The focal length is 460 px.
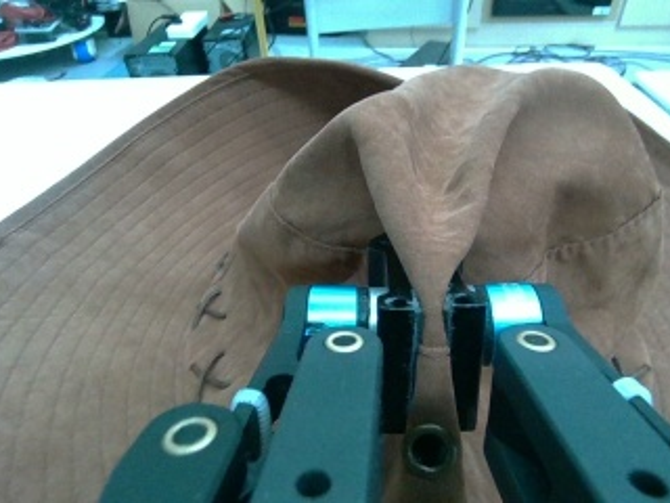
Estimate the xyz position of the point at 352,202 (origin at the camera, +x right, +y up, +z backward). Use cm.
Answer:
(0.5, 1.4, -13.3)

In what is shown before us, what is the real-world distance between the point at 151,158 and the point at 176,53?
56.03 inches

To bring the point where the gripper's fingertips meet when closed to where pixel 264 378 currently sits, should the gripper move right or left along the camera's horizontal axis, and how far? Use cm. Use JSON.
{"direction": "left", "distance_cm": 2.7}

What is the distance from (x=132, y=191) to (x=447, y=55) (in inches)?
86.57

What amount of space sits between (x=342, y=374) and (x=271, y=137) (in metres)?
0.208

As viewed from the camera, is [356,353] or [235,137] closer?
[356,353]

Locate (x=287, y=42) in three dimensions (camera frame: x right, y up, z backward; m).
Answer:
(-0.247, 1.111, -2.438)

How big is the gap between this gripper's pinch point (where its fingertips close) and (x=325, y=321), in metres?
0.033

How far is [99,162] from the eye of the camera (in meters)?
0.228

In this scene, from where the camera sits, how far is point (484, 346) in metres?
0.083

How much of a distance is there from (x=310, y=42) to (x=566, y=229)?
1891 mm

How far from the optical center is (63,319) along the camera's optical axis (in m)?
0.191

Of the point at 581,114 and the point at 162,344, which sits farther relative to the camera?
the point at 162,344

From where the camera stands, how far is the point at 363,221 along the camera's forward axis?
133mm

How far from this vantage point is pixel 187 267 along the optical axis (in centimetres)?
22.0

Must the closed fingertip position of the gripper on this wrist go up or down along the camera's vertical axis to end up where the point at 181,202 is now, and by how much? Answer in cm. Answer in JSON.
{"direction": "up", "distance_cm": 3.1}

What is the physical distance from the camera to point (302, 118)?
0.251m

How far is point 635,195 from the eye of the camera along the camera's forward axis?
133mm

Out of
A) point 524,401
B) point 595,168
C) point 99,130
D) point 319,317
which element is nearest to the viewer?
point 524,401

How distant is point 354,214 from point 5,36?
9.945ft

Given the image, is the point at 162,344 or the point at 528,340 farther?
the point at 162,344

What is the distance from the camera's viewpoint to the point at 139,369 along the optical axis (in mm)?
183

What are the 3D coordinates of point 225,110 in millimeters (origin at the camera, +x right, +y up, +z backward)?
(-58, 76, -248)

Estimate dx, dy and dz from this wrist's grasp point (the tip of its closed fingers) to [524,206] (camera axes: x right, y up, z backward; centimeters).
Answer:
(3.5, 1.8, -0.7)

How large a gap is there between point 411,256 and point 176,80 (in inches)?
16.66

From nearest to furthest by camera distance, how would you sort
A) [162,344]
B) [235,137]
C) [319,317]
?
1. [319,317]
2. [162,344]
3. [235,137]

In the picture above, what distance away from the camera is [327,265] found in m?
0.151
